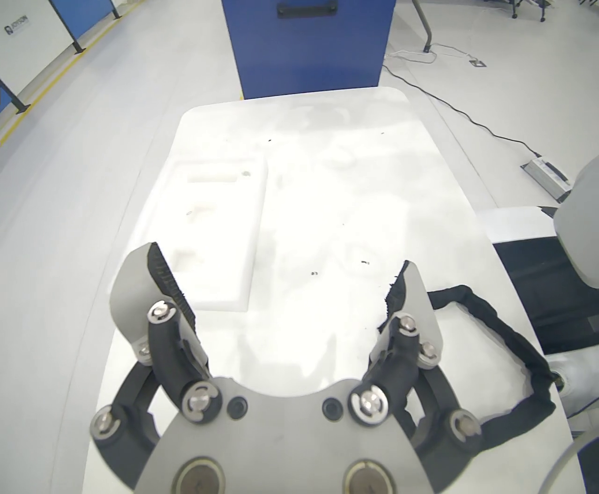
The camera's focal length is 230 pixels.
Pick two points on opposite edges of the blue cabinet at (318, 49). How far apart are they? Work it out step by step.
Real size ≈ 40.2 cm
Endpoints: (232, 49), (385, 49)
Size in the image = 385 - 232 = 153 px
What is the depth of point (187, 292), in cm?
30.3
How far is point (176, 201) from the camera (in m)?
0.398
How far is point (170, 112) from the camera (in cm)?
170.2
